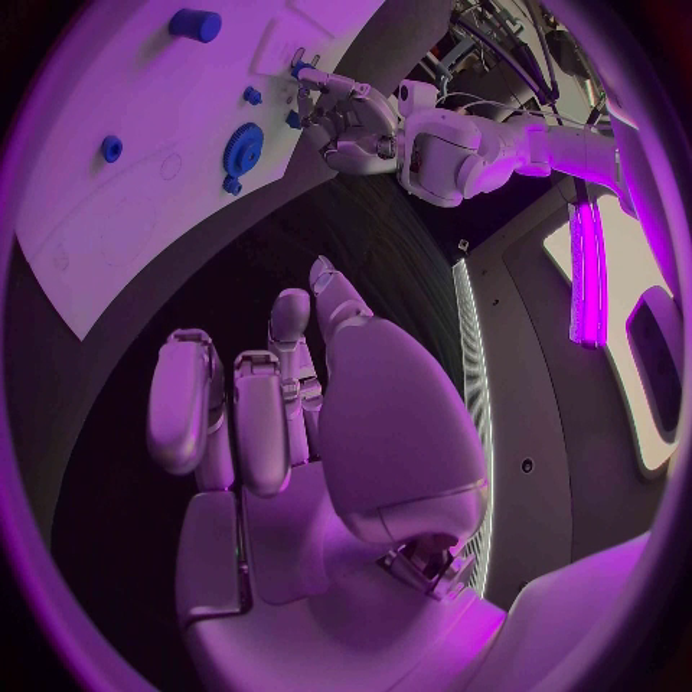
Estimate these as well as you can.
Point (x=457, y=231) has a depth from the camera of 2.4 m.
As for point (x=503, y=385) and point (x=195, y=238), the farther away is point (x=503, y=385).
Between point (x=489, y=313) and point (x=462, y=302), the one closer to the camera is point (x=489, y=313).
